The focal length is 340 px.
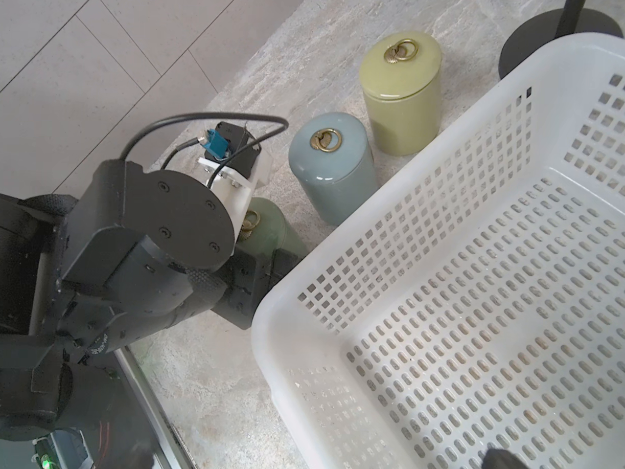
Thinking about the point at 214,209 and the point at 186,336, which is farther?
the point at 186,336

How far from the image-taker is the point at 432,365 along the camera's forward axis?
0.304 m

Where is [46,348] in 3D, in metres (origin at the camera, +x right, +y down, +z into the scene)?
(-0.140, 0.056, 0.179)

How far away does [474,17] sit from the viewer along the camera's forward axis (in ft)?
1.524

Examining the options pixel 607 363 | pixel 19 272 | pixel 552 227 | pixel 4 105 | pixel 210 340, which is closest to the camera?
pixel 19 272

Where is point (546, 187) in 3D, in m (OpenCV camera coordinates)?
(0.227, -0.041, 0.335)

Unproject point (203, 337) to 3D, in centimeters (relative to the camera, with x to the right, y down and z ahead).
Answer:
(-13.1, 11.6, 40.5)

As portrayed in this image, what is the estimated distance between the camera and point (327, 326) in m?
0.295

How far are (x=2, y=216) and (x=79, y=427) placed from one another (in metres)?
0.287

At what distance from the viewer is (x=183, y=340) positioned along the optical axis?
0.413 metres

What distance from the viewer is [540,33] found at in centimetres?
40.1

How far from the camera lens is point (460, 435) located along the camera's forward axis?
27.5 centimetres

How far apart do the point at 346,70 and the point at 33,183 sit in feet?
1.677

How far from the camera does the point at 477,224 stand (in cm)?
33.8

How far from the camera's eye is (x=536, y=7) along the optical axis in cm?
43.6

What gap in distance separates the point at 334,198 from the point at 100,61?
446mm

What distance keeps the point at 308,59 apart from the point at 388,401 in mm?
474

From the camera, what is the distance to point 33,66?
499mm

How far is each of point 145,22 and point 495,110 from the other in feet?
1.741

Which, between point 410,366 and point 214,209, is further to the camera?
point 410,366

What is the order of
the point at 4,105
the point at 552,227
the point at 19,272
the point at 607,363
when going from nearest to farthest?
the point at 19,272
the point at 607,363
the point at 552,227
the point at 4,105

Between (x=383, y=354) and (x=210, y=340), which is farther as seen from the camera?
(x=210, y=340)

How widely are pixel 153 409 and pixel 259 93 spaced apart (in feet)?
1.456
